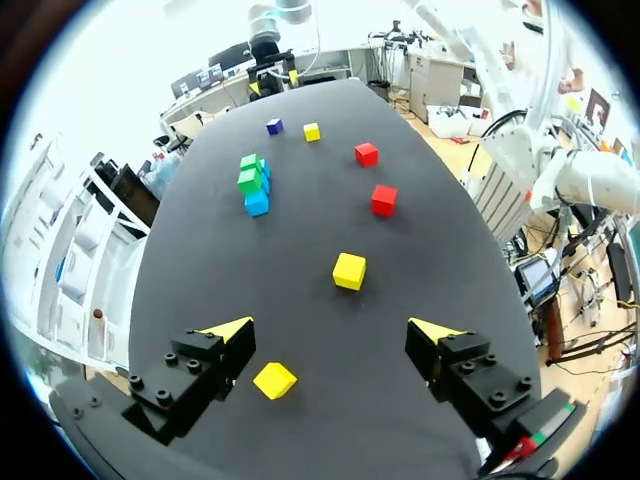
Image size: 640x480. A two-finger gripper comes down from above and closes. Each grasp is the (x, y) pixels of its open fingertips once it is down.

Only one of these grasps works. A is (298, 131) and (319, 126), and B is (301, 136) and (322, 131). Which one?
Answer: B

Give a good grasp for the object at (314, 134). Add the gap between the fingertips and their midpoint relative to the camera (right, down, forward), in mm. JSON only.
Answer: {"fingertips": [[301, 137], [324, 133]], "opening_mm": 52, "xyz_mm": [-38, -248, 433]}

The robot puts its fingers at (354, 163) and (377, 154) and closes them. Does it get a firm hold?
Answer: Yes

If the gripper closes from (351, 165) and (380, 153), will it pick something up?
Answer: Yes

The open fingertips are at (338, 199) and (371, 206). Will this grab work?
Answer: No

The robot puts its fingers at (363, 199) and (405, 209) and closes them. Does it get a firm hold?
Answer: Yes

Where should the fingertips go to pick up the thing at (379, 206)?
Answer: [[367, 201], [401, 209]]

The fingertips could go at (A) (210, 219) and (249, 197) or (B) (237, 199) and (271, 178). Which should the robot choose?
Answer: B

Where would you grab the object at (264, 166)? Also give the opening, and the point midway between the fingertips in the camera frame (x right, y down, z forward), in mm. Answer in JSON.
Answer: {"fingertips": [[234, 196], [274, 167]], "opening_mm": 86, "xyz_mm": [-132, -111, 341]}

